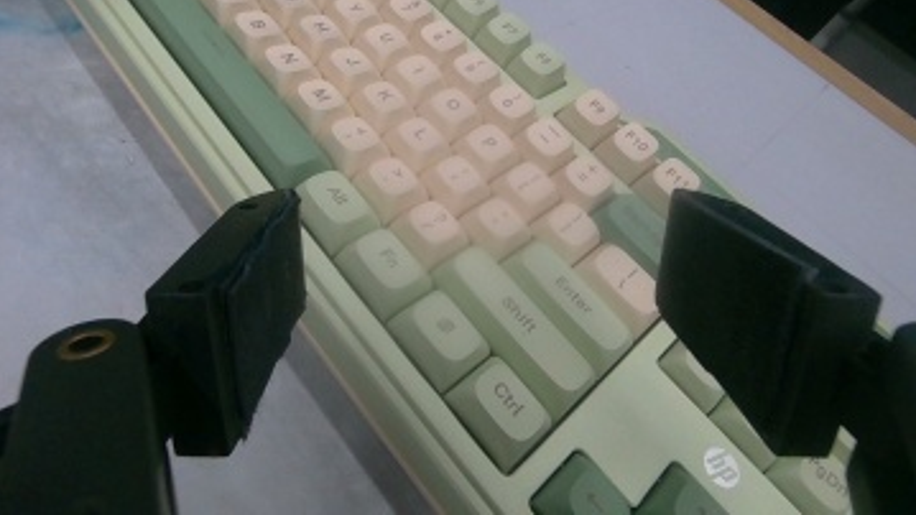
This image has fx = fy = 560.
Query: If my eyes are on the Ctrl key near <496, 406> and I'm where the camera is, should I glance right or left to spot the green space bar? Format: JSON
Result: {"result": "left"}
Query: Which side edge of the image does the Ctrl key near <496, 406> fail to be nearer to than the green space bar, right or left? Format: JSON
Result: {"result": "left"}
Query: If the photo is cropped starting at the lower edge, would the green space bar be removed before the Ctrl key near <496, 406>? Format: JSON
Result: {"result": "no"}
